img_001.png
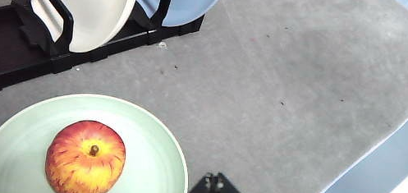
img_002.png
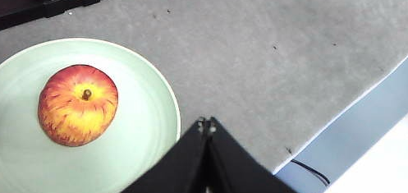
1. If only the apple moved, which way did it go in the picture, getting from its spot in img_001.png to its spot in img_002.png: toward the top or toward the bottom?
toward the top
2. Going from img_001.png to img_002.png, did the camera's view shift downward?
yes
